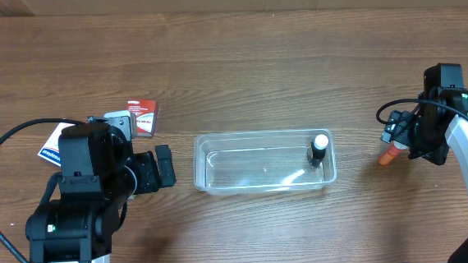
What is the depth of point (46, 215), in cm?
40.3
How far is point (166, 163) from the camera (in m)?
0.590
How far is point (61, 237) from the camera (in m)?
0.397
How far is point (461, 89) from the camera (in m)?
0.622
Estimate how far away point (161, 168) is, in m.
0.593
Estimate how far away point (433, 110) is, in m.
0.581
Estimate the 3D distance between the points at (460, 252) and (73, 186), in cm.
48.1
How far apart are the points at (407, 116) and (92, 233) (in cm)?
59.7
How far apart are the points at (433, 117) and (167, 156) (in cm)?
42.0
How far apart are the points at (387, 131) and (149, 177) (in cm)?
47.0
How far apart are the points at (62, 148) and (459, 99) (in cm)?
54.2
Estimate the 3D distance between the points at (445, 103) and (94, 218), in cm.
50.6
